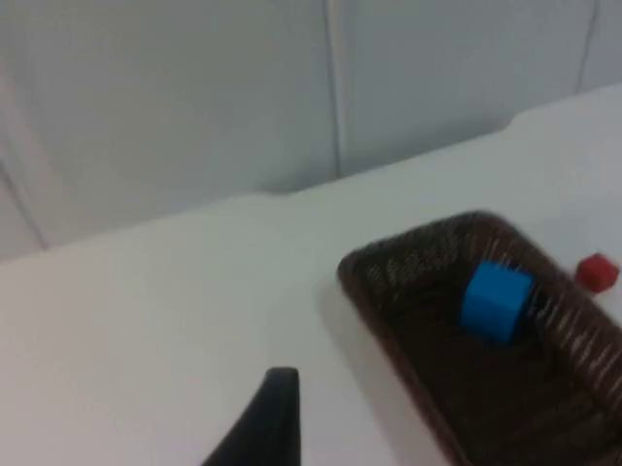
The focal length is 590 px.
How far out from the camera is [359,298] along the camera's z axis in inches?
21.99

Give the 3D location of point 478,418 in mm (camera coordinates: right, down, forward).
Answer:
(141, 151, 517)

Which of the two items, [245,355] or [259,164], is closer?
[245,355]

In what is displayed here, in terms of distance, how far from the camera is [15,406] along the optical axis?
0.571m

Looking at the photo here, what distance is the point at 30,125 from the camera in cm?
62.8

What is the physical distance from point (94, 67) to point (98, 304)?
0.253m

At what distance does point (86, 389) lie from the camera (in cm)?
58.0

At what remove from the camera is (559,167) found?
2.637 ft

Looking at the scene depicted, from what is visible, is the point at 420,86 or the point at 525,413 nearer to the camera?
the point at 525,413

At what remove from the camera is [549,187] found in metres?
0.771

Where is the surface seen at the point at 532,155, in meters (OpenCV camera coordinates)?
(0.300, -0.121, 0.828)

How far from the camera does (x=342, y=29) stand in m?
0.699

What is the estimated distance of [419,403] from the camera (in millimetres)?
478

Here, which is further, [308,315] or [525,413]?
[308,315]

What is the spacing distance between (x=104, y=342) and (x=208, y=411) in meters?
0.149

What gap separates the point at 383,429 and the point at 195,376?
0.189 m

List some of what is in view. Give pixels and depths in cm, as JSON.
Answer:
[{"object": "basket", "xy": [408, 244], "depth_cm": 61.6}, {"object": "blue cube", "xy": [496, 302], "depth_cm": 54.3}]

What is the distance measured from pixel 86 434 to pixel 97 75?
0.356 metres
